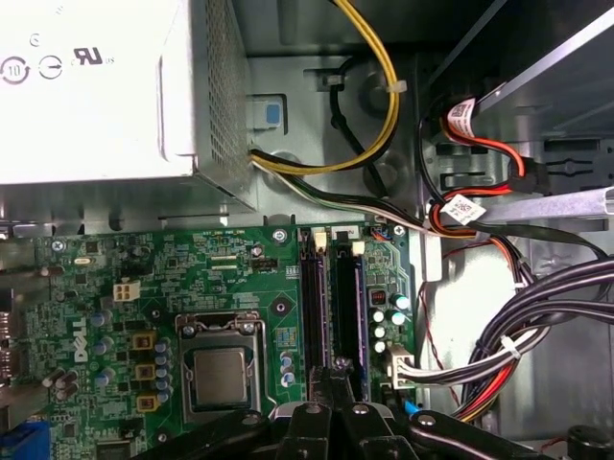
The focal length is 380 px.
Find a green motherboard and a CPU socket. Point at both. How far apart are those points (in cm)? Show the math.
Green motherboard: pixel (165, 331), depth ≈ 22.8 cm
CPU socket: pixel (221, 349), depth ≈ 22.5 cm
Gap in the image plane ≈ 3.6 cm
Depth gap = 22.8 − 22.5 = 0.3 cm
Distance = √(gap in the image plane² + depth gap²) = √(3.6² + 0.3²) = 3.6 cm
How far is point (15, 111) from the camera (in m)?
0.09
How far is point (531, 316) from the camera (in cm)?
18.0
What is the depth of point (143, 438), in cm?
22.7
